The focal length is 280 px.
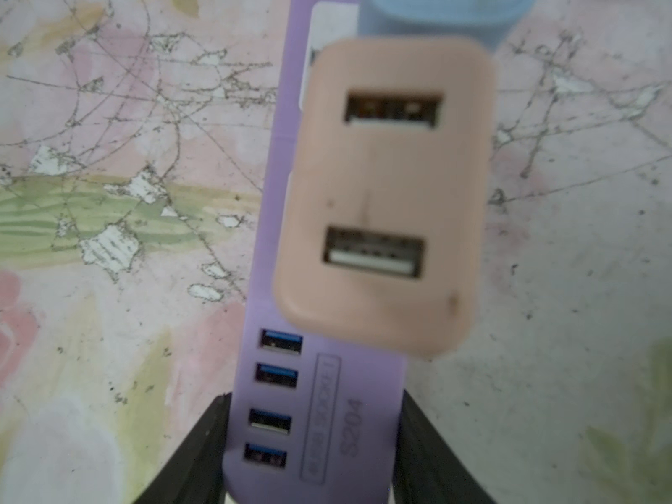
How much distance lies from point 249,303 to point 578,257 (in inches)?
4.74

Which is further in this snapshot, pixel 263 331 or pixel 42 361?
pixel 42 361

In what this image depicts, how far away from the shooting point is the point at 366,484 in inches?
3.10

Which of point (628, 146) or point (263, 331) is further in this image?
point (628, 146)

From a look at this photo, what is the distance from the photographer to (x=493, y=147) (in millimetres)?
118

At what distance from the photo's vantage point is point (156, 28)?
122 mm

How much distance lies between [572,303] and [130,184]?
18.6 cm

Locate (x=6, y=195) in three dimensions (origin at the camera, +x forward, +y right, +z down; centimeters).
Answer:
(11.9, -15.9, -2.5)

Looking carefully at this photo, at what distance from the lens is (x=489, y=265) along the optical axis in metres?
0.116

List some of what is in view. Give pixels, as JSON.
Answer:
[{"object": "pink dual-USB charger", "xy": [381, 187]}]

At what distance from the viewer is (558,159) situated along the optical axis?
117 mm

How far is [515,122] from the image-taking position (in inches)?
4.65

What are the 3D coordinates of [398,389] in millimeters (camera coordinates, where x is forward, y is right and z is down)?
(81, 17, 35)

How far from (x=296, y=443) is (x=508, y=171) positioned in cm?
11.7

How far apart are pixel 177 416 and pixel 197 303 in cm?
4.5

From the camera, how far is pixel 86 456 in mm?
114

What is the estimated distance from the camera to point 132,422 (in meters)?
0.114
